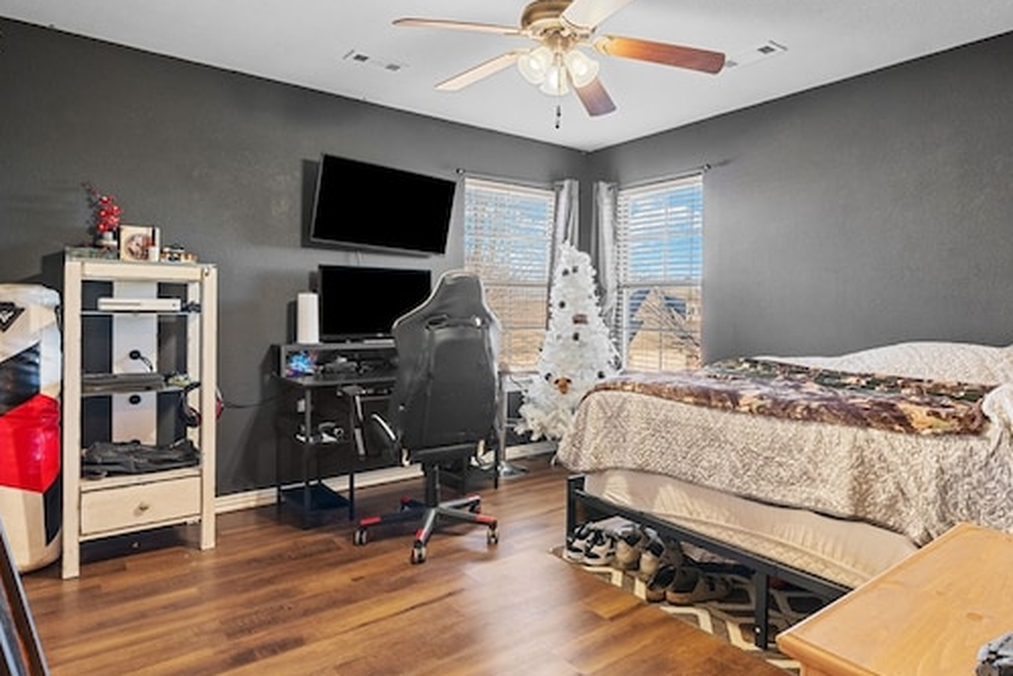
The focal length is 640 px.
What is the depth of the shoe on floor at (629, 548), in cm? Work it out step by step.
Opposite edges: (639, 527), (619, 570)
Real span across the line of sight ≈ 21.4 cm
Span in pixels = sqrt((639 - 619)^2 + (570 - 527)^2) = 47 px
Distance from the camera = focal length * real span / span in pixels = 640 * 21.4 / 47 = 291.4 cm
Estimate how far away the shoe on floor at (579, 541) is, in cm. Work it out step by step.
Opposite edges: (596, 525), (565, 557)
Real span across the line of sight ≈ 21.7 cm
Span in pixels = sqrt((596 - 565)^2 + (557 - 525)^2) = 45 px
Distance from the camera = focal length * real span / span in pixels = 640 * 21.7 / 45 = 308.6 cm
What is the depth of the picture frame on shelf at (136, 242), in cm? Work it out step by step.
Opposite edges: (118, 242), (160, 242)
Real span across the line of sight ≈ 21.1 cm
Span in pixels = 160 - 118 = 42 px
Distance from the camera = focal length * real span / span in pixels = 640 * 21.1 / 42 = 321.5 cm
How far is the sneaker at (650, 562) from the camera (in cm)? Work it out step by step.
Opposite edges: (656, 536), (646, 584)
Real span across the line of sight ≈ 21.1 cm
Span in pixels = sqrt((656 - 646)^2 + (584 - 536)^2) = 49 px
Distance from the camera = focal length * real span / span in pixels = 640 * 21.1 / 49 = 275.6 cm
